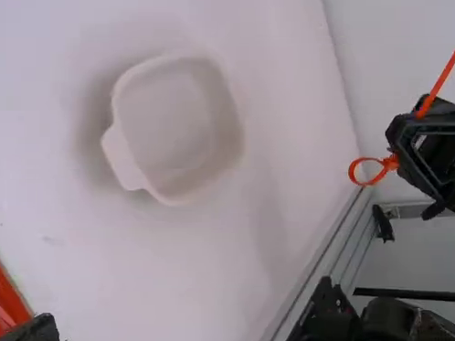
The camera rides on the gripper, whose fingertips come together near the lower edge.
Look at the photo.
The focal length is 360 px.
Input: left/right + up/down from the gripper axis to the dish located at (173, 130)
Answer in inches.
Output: 2.8 in to the left, 1.4 in down.
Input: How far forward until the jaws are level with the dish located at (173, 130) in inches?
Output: 13.6 in.
